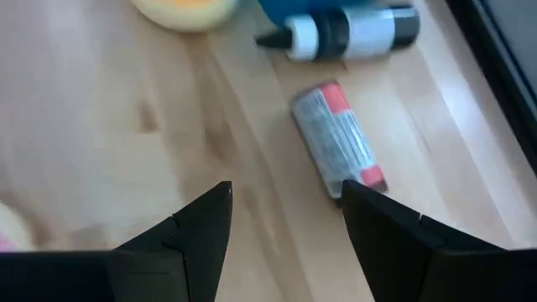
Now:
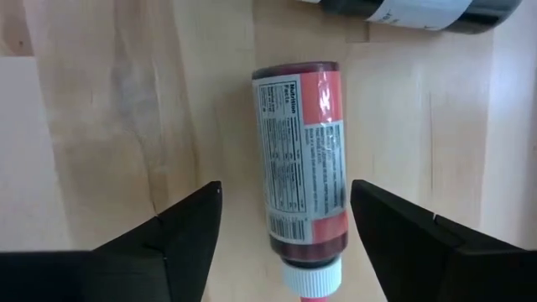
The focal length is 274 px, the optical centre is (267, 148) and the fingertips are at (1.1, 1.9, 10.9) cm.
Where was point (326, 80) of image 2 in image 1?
[336, 88]
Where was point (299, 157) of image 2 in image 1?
[337, 134]
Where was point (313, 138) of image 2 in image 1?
[341, 121]
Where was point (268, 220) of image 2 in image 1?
[330, 186]
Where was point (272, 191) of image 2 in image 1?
[326, 165]
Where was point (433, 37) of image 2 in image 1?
[384, 60]
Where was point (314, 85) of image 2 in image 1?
[331, 90]
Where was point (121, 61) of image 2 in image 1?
[208, 121]
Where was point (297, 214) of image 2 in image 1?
[349, 170]
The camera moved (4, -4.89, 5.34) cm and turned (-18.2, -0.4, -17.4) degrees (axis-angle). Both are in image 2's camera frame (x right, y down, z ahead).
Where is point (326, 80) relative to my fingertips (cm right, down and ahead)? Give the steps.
Match in image 1: (336, 88)
Lens distortion: small
Without the rotation = (336, 88) rotated by (18.2, 0.4, 17.4) degrees = (377, 16)
Shift in y = 16 - 80 = -64 px
Pixels from centre = 16 - 148 = -132 px
Depth = (focal length * move down - pixels from centre * move ahead) / shift = (274 * (-4.89) - (-132) * 5.34) / (-64) = (-1339.86 - (-704.88)) / (-64) = -634.98 / (-64) = 9.9 cm
Right of the camera = (x - centre x) * depth / focal length = (326 - 267) * 9.9 / 274 = 2.1 cm
Down from the camera = (y - centre y) * depth / focal length = (80 - 148) * 9.9 / 274 = -2.5 cm
Offset = (right, down, depth) - fingertips = (2.1, -2.5, 9.9) - (1.1, 1.9, 10.9) = (1.0, -4.4, -1.0) cm
Is that point where the fingertips would close? no
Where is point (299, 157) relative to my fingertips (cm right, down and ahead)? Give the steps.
Match in image 1: (337, 134)
Lens distortion: small
Without the rotation = (337, 134) rotated by (18.2, 0.4, 17.4) degrees = (358, 68)
Shift in y = 68 - 157 = -89 px
Pixels from centre = 68 - 148 = -80 px
Depth = (focal length * move down - pixels from centre * move ahead) / shift = (274 * (-4.89) - (-80) * 5.34) / (-89) = (-1339.86 - (-427.2)) / (-89) = -912.66 / (-89) = 10.3 cm
Right of the camera = (x - centre x) * depth / focal length = (299 - 267) * 10.3 / 274 = 1.2 cm
Down from the camera = (y - centre y) * depth / focal length = (157 - 148) * 10.3 / 274 = 0.3 cm
Offset = (right, down, depth) - fingertips = (1.2, 0.3, 10.3) - (1.1, 1.9, 10.9) = (0.1, -1.6, -0.6) cm
Is that point where the fingertips would close? maybe
